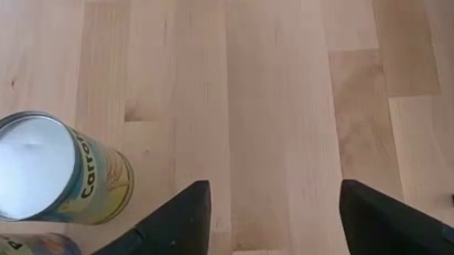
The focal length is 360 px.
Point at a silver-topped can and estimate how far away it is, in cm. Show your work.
Pixel: (47, 176)
Edge pixels: (49, 220), (53, 116)
Span in pixels = sqrt((53 - 49)^2 + (220 - 116)^2) = 104 px
True span ≈ 6.4 cm
Distance = focal length * true span / span in pixels = 360 * 6.4 / 104 = 22.2 cm
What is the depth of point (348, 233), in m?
0.10
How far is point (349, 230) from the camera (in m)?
0.10
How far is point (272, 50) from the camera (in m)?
0.33
